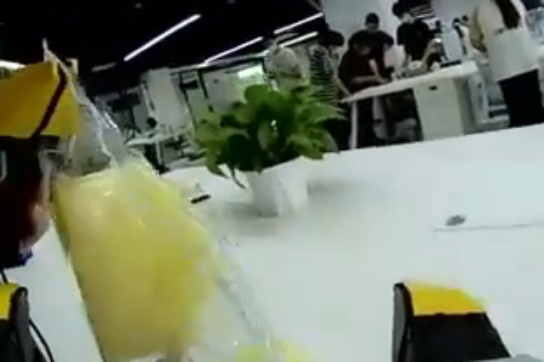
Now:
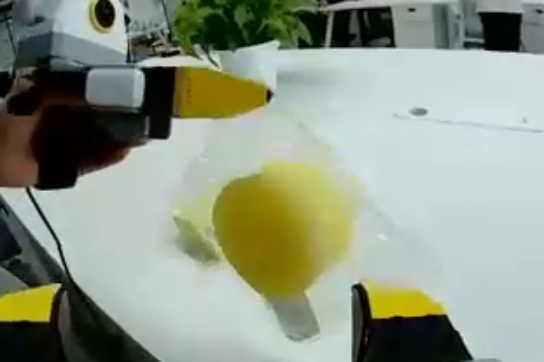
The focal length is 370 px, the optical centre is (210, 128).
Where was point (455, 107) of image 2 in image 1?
[493, 208]
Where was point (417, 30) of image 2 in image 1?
[441, 107]
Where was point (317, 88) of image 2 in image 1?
[351, 204]
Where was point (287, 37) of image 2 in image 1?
[313, 151]
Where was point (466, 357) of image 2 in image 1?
on the gripper
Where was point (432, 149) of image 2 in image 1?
[473, 266]
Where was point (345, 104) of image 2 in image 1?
[379, 219]
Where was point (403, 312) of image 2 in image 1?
on the gripper
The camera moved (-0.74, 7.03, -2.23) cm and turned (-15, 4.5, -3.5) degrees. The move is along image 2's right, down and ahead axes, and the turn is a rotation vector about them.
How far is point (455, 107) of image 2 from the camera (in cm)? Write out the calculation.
In image 1: (493, 208)
Lens distortion: too large to triangulate
Estimated depth ≈ 58.4 cm
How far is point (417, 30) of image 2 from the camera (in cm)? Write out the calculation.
In image 1: (441, 107)
Lens distortion: too large to triangulate
Estimated depth ≈ 279.5 cm
